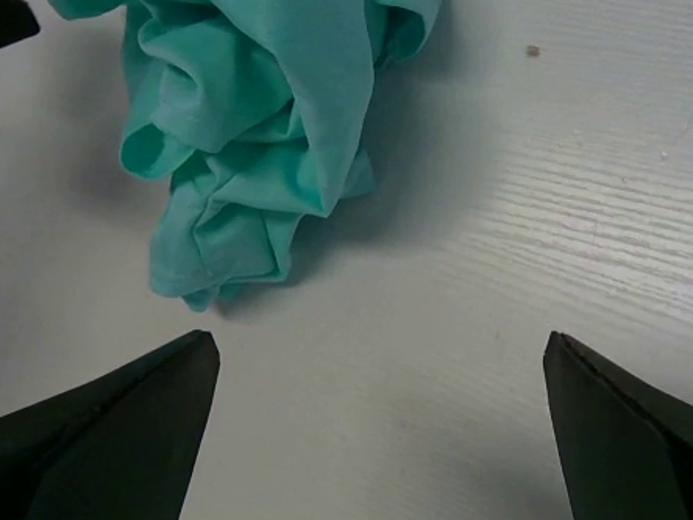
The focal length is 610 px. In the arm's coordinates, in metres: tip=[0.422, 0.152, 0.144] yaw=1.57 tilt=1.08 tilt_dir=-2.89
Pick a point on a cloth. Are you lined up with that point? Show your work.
Cloth: at (269, 2)
Going straight down, the gripper lands at: (518, 353)
Error right in the image ≈ -0.041 m
Error up in the image ≈ 0.104 m
Image right, in the arm's axes = (cos(yaw), sin(yaw)) = (cos(1.57), sin(1.57)) = (0.001, 1.000)
Image up, in the arm's axes = (-sin(yaw), cos(yaw)) = (-1.000, 0.001)
Move = error right × image right + error up × image up = -0.041 × (0.001, 1.000) + 0.104 × (-1.000, 0.001) = (-0.104, -0.041) m
Goal = tip + move = (0.422, 0.152) + (-0.104, -0.041) = (0.318, 0.111) m
Distance to move = √((-0.104)² + (-0.041)²) = 0.112 m
Lined up (within 0.02 m)? 0.112 ≥ 0.02, so no
